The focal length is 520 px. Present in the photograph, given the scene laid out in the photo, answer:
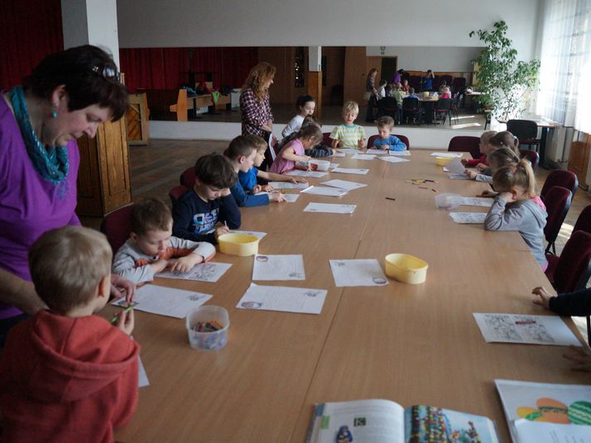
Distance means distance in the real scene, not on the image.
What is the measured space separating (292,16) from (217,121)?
11.1ft

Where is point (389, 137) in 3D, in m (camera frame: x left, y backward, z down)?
(-1.09, -5.95, -0.97)

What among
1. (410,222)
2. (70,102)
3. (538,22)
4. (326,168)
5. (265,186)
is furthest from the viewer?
(538,22)

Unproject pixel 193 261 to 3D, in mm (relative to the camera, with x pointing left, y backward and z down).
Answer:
(430, -2189, 171)

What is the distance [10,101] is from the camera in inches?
56.9

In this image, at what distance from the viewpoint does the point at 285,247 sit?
2497mm

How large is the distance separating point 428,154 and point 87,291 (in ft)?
15.8

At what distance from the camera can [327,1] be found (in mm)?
10003

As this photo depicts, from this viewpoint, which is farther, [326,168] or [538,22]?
[538,22]

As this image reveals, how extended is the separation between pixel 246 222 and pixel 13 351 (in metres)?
1.85

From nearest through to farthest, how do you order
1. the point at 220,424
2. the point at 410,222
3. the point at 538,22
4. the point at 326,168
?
the point at 220,424 < the point at 410,222 < the point at 326,168 < the point at 538,22

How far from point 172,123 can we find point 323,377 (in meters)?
11.0

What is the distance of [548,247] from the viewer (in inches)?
142

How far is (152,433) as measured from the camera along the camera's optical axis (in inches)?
47.3

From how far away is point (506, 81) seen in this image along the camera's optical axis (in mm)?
9409

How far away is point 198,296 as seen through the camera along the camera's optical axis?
1921 mm

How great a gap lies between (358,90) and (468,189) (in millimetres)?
11220

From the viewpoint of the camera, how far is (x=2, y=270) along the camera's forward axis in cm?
148

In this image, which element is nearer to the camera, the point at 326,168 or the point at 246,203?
the point at 246,203

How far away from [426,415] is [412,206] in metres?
2.24

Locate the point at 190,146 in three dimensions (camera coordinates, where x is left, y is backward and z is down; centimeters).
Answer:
(219, -1078, -157)

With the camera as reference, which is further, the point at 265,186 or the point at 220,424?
the point at 265,186

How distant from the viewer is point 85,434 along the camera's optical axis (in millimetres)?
1134
